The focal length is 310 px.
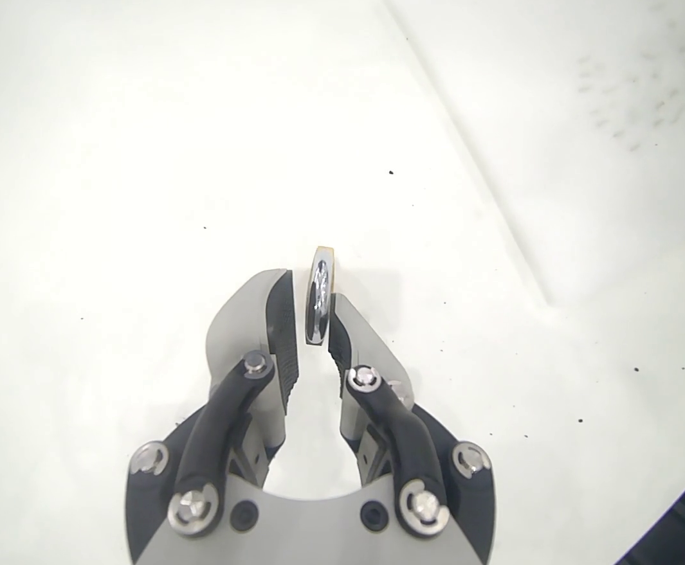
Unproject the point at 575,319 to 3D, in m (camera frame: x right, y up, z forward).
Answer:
(0.131, -0.021, 0.178)

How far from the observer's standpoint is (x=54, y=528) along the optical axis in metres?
0.158

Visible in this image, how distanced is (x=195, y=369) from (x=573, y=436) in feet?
0.733

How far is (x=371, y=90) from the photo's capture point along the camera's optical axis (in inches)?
6.80

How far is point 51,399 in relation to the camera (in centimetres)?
15.9

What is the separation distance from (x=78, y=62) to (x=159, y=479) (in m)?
0.230

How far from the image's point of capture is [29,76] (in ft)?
0.526

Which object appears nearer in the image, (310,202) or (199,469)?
(199,469)

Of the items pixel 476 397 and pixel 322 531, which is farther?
pixel 476 397

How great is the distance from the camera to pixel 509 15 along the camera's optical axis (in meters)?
0.176

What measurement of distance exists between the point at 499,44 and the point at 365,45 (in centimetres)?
7.4

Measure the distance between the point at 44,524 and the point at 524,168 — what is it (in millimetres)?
361

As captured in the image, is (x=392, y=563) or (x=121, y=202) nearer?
(x=392, y=563)

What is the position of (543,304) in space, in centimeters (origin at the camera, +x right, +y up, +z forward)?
(11.2, -1.2, 17.7)

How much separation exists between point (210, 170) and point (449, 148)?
0.431 ft

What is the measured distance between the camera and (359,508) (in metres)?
0.064

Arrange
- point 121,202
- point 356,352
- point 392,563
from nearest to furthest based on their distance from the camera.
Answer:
point 392,563
point 356,352
point 121,202

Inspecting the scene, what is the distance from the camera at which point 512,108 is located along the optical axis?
0.175m

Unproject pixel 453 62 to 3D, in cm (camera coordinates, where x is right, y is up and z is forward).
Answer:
(6.0, 12.0, 17.4)

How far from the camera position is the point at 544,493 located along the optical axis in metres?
0.177

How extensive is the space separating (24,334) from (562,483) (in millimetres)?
335

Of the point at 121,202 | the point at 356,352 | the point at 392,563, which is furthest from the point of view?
the point at 121,202

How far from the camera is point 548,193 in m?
0.175
